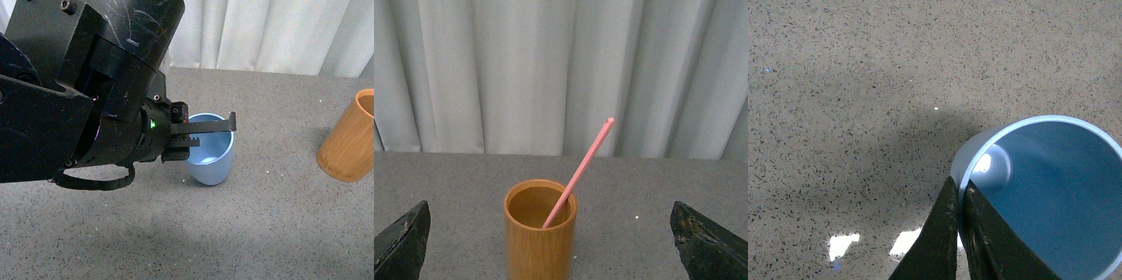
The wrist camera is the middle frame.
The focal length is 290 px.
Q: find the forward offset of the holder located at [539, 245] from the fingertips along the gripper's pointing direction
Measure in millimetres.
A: 131 mm
